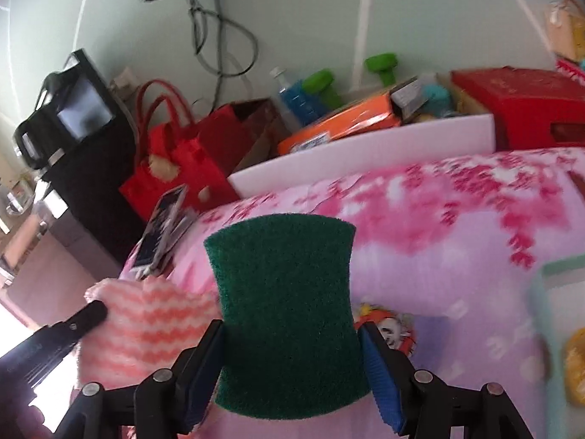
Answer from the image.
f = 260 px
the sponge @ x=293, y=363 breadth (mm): 56
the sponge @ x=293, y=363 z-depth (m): 0.099
